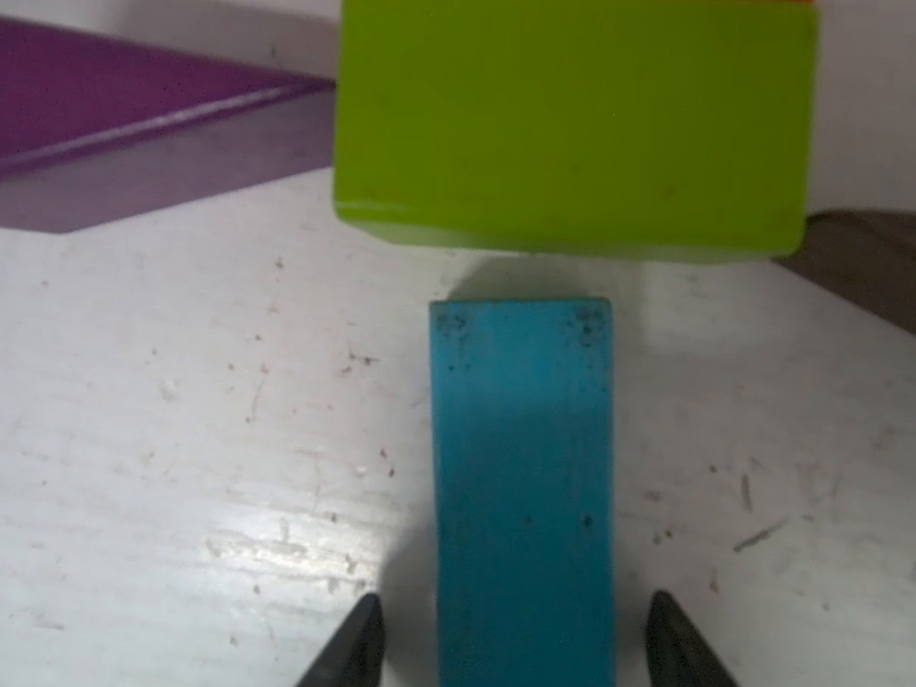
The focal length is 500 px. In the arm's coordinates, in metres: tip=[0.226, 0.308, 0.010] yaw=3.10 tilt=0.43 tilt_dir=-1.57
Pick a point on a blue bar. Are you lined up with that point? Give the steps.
Blue bar: at (525, 509)
Going straight down, the gripper lands at: (520, 620)
Offset right in the picture ≈ 0.001 m
Offset up in the picture ≈ 0.025 m
Picture right, in the arm's axes = (cos(yaw), sin(yaw)) = (cos(3.10), sin(3.10)) = (-0.999, 0.042)
Picture up, in the arm's axes = (-sin(yaw), cos(yaw)) = (-0.042, -0.999)
Move = offset right · picture right + offset up · picture up = 0.001 · (-0.999, 0.042) + 0.025 · (-0.042, -0.999) = (-0.002, -0.025) m
Goal = tip + move = (0.226, 0.308) + (-0.002, -0.025) = (0.224, 0.283) m
Length of the move = √((-0.002)² + (-0.025)²) = 0.025 m
Lined up (within 0.02 m)? 0.025 ≥ 0.02, so no
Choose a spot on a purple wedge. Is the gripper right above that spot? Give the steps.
Purple wedge: at (59, 114)
Going straight down, the gripper lands at: (520, 620)
Offset right in the picture ≈ -0.060 m
Offset up in the picture ≈ 0.078 m
Picture right, in the arm's axes = (cos(yaw), sin(yaw)) = (cos(3.10), sin(3.10)) = (-0.999, 0.042)
Picture up, in the arm's axes = (-sin(yaw), cos(yaw)) = (-0.042, -0.999)
Move = offset right · picture right + offset up · picture up = -0.060 · (-0.999, 0.042) + 0.078 · (-0.042, -0.999) = (0.057, -0.080) m
Goal = tip + move = (0.226, 0.308) + (0.057, -0.080) = (0.283, 0.228) m
Length of the move = √(0.057² + (-0.080)²) = 0.098 m
Lined up (within 0.02 m)? 0.098 ≥ 0.02, so no
